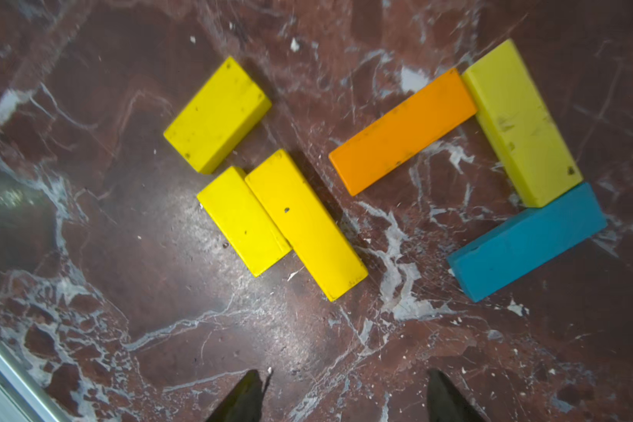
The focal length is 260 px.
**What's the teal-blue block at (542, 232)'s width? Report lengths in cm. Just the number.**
3

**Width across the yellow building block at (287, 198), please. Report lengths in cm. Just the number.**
3

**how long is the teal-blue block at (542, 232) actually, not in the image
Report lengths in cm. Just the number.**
9

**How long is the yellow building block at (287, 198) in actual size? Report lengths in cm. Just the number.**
9

